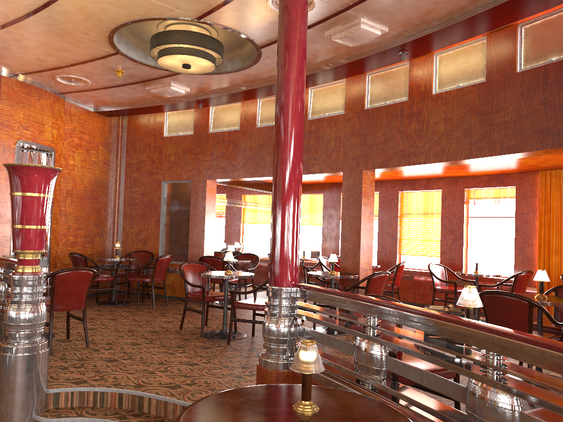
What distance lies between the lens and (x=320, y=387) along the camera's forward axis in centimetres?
207

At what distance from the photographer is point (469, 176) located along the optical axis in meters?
8.07

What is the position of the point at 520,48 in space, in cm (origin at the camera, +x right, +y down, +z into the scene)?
(232, -165, 473)

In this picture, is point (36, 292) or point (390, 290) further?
point (390, 290)

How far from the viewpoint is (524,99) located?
463cm

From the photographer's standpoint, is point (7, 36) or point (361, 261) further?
point (361, 261)

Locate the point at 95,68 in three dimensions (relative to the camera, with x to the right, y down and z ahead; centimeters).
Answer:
(-236, -189, 619)

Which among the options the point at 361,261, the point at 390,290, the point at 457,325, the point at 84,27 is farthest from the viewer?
the point at 390,290

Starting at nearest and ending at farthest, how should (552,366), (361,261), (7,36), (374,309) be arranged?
(552,366) → (374,309) → (7,36) → (361,261)

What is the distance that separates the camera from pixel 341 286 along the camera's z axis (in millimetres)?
6444

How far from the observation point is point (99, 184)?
850 centimetres

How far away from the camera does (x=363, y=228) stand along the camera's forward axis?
6.29 m

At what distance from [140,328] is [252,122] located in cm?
358

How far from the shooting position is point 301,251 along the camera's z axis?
10.4 meters

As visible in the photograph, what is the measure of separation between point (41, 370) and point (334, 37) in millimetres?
3877

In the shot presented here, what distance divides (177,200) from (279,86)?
5519 millimetres

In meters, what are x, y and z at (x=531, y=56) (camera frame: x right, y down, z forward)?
(2.38, -1.53, 4.64)

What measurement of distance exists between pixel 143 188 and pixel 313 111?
3.62 meters

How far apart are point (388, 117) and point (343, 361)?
385 centimetres

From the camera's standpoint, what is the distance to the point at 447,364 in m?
2.09

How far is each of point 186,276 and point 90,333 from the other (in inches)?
48.8

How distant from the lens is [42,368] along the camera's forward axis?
3435mm

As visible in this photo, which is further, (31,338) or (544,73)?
(544,73)
